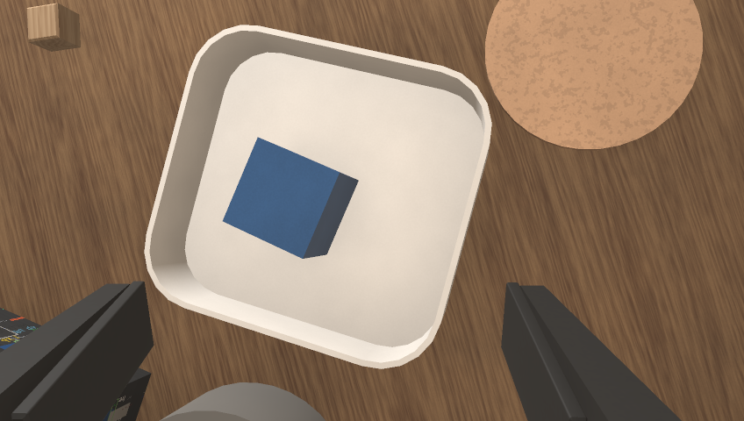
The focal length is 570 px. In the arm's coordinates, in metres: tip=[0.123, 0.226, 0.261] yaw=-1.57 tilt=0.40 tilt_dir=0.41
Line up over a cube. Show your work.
Cube: pixel (53, 27)
Spot straight below the gripper: (420, 260)
Offset right in the picture: about -0.198 m
Offset up in the picture: about 0.125 m
Picture right, in the arm's axes = (cos(yaw), sin(yaw)) = (cos(-1.57), sin(-1.57)) = (0.001, -1.000)
Picture up, in the arm's axes = (-sin(yaw), cos(yaw)) = (1.000, 0.001)
Move = offset right * picture right + offset up * picture up = -0.198 * (0.001, -1.000) + 0.125 * (1.000, 0.001) = (0.125, 0.198) m
Goal = tip + move = (0.123, 0.226) + (0.125, 0.198) = (0.248, 0.424) m
Distance to move = sqrt(0.125^2 + 0.198^2) = 0.234 m
Lined up before moving (within 0.02 m)? 0.234 >= 0.02, so no
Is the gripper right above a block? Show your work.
Block: pixel (289, 200)
Spot straight below the gripper: (420, 260)
Offset right in the picture: about -0.055 m
Offset up in the picture: about 0.029 m
Picture right, in the arm's axes = (cos(yaw), sin(yaw)) = (cos(-1.57), sin(-1.57)) = (0.001, -1.000)
Picture up, in the arm's axes = (-sin(yaw), cos(yaw)) = (1.000, 0.001)
Move = offset right * picture right + offset up * picture up = -0.055 * (0.001, -1.000) + 0.029 * (1.000, 0.001) = (0.029, 0.055) m
Goal = tip + move = (0.123, 0.226) + (0.029, 0.055) = (0.152, 0.281) m
Distance to move = sqrt(0.029^2 + 0.055^2) = 0.062 m
Lined up (within 0.02 m)? 0.062 >= 0.02, so no
